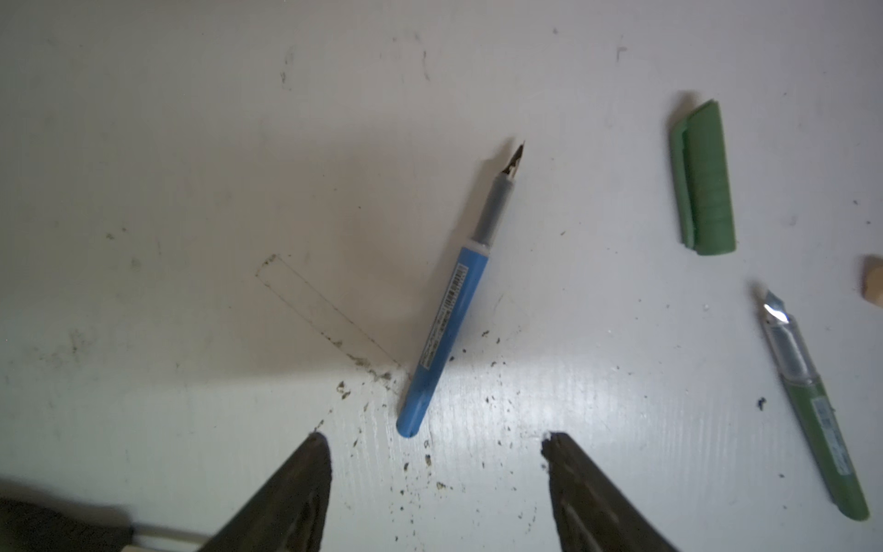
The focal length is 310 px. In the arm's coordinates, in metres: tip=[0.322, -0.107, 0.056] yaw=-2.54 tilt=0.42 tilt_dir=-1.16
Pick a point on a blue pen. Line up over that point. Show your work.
Blue pen: at (473, 254)
Spot straight below the gripper: (430, 395)
Offset right in the picture ≈ 0.018 m
Offset up in the picture ≈ 0.058 m
Picture right, in the arm's axes = (cos(yaw), sin(yaw)) = (cos(-2.54), sin(-2.54)) = (-0.824, -0.566)
Picture up, in the arm's axes = (-sin(yaw), cos(yaw)) = (0.566, -0.824)
Move = offset right × picture right + offset up × picture up = 0.018 × (-0.824, -0.566) + 0.058 × (0.566, -0.824) = (0.018, -0.058) m
Goal = tip + move = (0.322, -0.107) + (0.018, -0.058) = (0.340, -0.165) m
Distance to move = √(0.018² + (-0.058)²) = 0.061 m
Lined up already (within 0.02 m)? 0.061 ≥ 0.02, so no
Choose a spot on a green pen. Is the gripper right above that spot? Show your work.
Green pen: at (801, 380)
Spot straight below the gripper: (430, 395)
Offset right in the picture ≈ 0.170 m
Offset up in the picture ≈ 0.004 m
Picture right, in the arm's axes = (cos(yaw), sin(yaw)) = (cos(-2.54), sin(-2.54)) = (-0.824, -0.566)
Picture up, in the arm's axes = (-sin(yaw), cos(yaw)) = (0.566, -0.824)
Move = offset right × picture right + offset up × picture up = 0.170 × (-0.824, -0.566) + 0.004 × (0.566, -0.824) = (-0.138, -0.100) m
Goal = tip + move = (0.322, -0.107) + (-0.138, -0.100) = (0.184, -0.207) m
Distance to move = √((-0.138)² + (-0.100)²) = 0.170 m
Lined up (within 0.02 m)? 0.170 ≥ 0.02, so no
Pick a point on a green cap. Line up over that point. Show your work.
Green cap: at (697, 135)
Spot straight below the gripper: (430, 395)
Offset right in the picture ≈ 0.107 m
Offset up in the picture ≈ 0.103 m
Picture right, in the arm's axes = (cos(yaw), sin(yaw)) = (cos(-2.54), sin(-2.54)) = (-0.824, -0.566)
Picture up, in the arm's axes = (-sin(yaw), cos(yaw)) = (0.566, -0.824)
Move = offset right × picture right + offset up × picture up = 0.107 × (-0.824, -0.566) + 0.103 × (0.566, -0.824) = (-0.030, -0.145) m
Goal = tip + move = (0.322, -0.107) + (-0.030, -0.145) = (0.292, -0.252) m
Distance to move = √((-0.030)² + (-0.145)²) = 0.148 m
Lined up already (within 0.02 m)? 0.148 ≥ 0.02, so no
